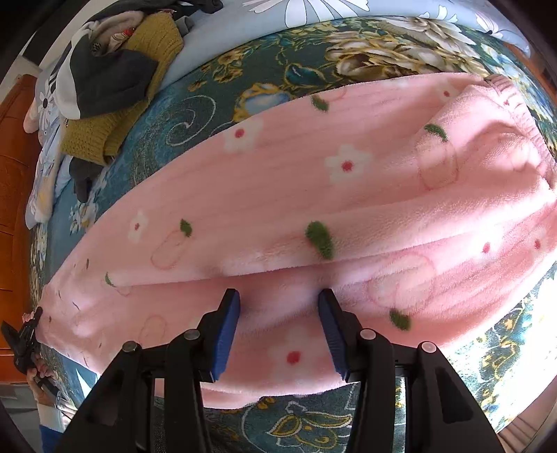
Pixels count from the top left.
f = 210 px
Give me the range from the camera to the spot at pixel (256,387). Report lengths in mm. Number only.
109
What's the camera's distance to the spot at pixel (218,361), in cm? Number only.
7
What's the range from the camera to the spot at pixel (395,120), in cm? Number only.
12
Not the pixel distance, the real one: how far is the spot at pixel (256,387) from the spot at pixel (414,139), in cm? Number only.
19
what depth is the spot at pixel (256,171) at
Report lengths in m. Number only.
0.15
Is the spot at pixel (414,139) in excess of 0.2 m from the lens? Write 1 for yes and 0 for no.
0
